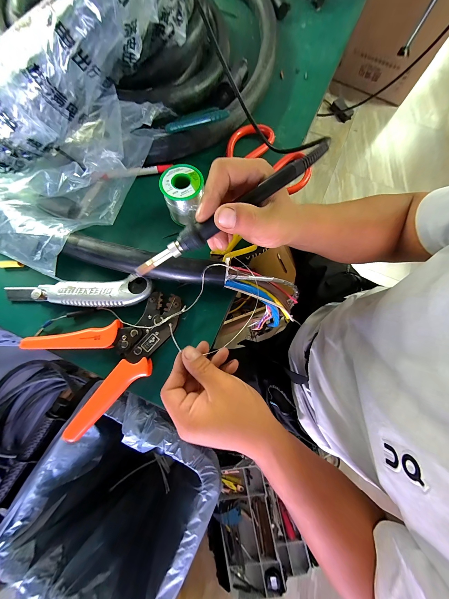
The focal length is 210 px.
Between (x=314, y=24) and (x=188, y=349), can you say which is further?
(x=314, y=24)

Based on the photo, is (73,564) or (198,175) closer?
(198,175)

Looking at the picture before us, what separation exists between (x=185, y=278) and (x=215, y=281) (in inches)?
1.41

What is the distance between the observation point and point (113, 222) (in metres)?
0.292

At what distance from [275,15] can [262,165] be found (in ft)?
1.591

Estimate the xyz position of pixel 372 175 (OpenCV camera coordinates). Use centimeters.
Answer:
(97.4, -81.6, 135.8)

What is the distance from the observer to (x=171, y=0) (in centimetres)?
22.9

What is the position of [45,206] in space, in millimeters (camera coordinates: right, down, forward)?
(-239, -124, 276)

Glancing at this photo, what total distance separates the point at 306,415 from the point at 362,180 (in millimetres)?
1491

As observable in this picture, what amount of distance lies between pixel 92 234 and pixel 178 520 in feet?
2.073

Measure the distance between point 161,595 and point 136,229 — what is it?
72.1 cm

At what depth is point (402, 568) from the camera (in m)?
0.167

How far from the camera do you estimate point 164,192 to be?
0.253 meters

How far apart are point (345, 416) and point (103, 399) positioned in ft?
1.044

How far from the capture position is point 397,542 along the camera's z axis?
17.8 centimetres

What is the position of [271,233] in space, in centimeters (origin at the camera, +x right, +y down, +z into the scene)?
(4.3, -6.0, 18.9)

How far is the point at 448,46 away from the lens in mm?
1487

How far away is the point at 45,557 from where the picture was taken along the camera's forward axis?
458 mm

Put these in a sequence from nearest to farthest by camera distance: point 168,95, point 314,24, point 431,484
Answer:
point 431,484 → point 168,95 → point 314,24

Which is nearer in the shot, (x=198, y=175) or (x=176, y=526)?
(x=198, y=175)

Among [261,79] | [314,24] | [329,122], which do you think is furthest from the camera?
[329,122]

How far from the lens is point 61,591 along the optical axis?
0.429 metres

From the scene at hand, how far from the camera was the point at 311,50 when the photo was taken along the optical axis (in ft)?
1.321
